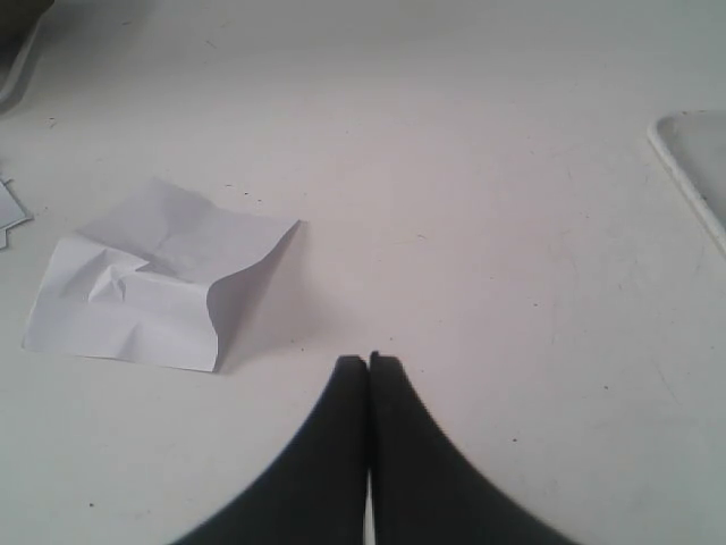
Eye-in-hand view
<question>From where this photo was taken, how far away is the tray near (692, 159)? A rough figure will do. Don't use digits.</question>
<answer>thirty-nine centimetres</answer>
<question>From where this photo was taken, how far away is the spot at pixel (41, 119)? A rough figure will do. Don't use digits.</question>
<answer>forty-five centimetres</answer>
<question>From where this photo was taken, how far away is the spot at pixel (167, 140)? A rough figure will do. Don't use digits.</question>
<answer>forty-two centimetres</answer>
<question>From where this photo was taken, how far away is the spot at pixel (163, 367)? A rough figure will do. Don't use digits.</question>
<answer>twenty-seven centimetres</answer>
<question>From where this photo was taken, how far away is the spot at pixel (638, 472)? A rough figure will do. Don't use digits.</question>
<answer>twenty-three centimetres</answer>
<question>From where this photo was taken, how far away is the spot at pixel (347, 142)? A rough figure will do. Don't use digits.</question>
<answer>forty-two centimetres</answer>
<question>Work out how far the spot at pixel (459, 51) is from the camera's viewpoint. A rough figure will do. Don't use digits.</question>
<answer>fifty-two centimetres</answer>
